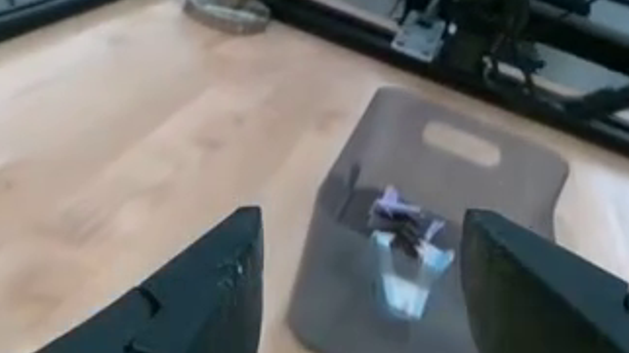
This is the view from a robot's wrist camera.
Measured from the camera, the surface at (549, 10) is 965 mm away.
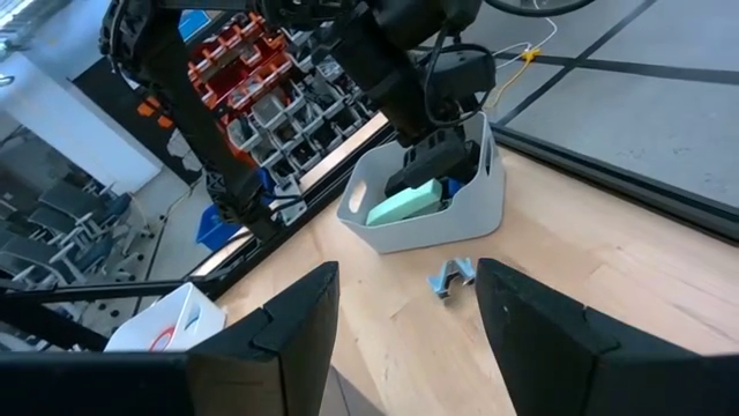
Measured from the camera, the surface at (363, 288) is 482 mm away.
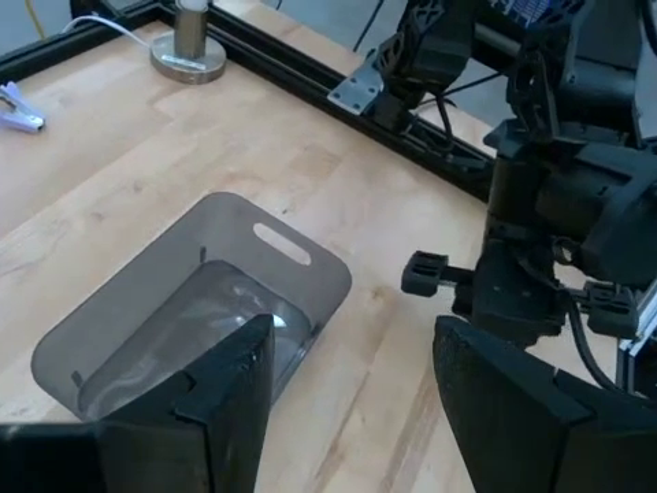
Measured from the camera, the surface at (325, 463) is 336 mm away.
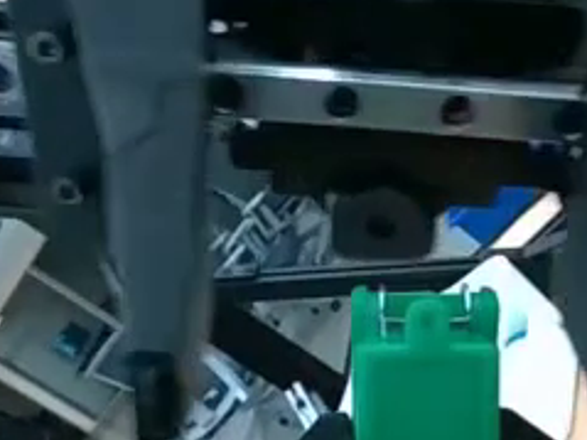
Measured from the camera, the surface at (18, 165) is 165 mm away.
